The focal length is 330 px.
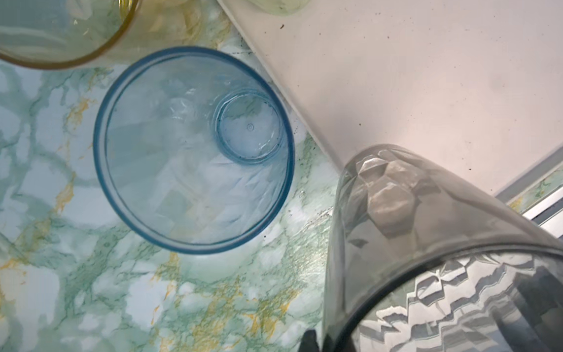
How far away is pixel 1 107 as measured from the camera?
11.62 inches

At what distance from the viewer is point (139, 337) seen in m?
0.33

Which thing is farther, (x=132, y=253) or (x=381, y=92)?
(x=132, y=253)

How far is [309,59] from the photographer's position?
263mm

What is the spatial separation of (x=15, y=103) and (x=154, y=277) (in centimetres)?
17.3

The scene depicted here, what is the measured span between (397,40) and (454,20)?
4.8cm

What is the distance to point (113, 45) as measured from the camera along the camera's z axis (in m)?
0.14

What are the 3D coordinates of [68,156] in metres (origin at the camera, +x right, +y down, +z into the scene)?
(-0.173, -0.017, 0.299)

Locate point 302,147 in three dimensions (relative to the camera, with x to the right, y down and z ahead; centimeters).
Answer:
(2.0, -2.4, 28.0)

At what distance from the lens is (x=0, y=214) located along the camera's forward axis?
1.030 ft

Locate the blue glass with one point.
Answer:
[194, 148]

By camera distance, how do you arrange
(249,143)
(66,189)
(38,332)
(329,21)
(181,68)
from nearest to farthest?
(181,68)
(329,21)
(249,143)
(66,189)
(38,332)

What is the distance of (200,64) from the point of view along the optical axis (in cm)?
14.7

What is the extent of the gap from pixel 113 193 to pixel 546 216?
0.34 meters

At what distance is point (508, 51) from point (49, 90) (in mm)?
374

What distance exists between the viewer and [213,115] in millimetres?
281

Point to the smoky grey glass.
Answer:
(471, 317)

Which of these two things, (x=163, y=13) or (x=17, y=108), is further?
(x=17, y=108)

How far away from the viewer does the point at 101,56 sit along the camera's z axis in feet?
0.46
